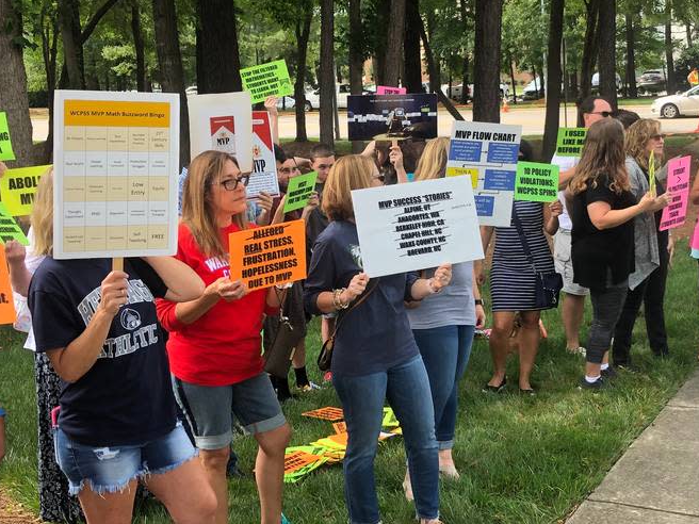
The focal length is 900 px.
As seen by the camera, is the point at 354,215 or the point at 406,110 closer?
the point at 354,215

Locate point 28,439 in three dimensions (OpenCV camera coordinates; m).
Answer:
(-2.03, 1.11, 5.91)

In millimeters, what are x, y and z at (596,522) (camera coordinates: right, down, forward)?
(1192, 1253, 4382)

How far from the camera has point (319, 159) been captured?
22.0 ft

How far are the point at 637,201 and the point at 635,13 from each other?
30570mm

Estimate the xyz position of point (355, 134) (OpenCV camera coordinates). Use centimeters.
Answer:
(6, -125, 875)

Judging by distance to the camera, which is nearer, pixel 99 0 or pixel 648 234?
pixel 648 234

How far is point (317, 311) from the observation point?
387cm

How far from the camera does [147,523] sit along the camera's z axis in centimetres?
468

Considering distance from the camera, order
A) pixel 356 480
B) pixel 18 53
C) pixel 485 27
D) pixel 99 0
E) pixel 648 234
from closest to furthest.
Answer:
pixel 356 480
pixel 648 234
pixel 18 53
pixel 485 27
pixel 99 0

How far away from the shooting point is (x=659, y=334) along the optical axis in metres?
6.86

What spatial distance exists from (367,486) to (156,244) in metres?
1.73

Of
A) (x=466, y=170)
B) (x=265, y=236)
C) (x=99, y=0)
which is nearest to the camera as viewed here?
(x=265, y=236)

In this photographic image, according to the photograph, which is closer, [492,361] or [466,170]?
[466,170]

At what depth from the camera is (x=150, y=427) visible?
10.3ft

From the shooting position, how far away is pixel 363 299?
155 inches

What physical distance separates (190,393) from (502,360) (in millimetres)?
3011

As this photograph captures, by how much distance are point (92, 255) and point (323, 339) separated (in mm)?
4584

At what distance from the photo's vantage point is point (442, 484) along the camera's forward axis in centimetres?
482

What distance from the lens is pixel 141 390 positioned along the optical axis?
313 centimetres

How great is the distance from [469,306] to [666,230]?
2.90 m

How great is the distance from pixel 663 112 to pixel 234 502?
35417 mm

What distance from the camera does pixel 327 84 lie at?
16.1m
